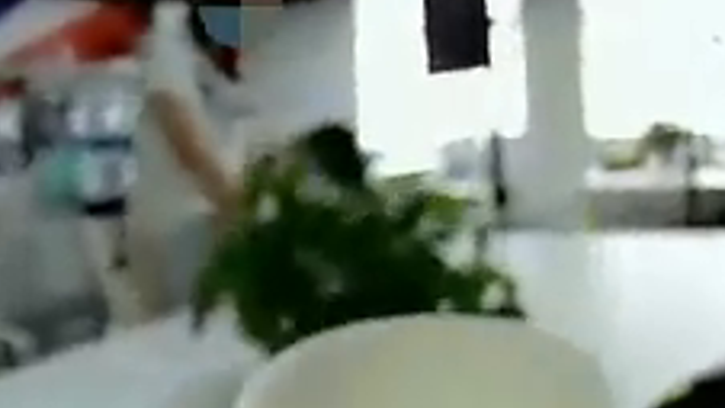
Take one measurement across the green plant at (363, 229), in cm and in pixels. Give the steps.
Actual size ≈ 30.6 cm
Endpoints: (211, 251), (466, 215)
Apparent size = √((466 − 211)² + (251 − 215)²) = 258 px
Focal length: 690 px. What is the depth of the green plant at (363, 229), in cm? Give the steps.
Depth = focal length × actual size ÷ apparent size = 690 × 30.6 ÷ 258 = 81.8 cm
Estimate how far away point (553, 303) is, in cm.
130.3
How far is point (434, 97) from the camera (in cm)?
618.2
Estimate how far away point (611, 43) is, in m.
5.595
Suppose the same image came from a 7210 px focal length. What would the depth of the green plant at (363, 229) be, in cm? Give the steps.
Depth = focal length × actual size ÷ apparent size = 7210 × 30.6 ÷ 258 = 855.1 cm
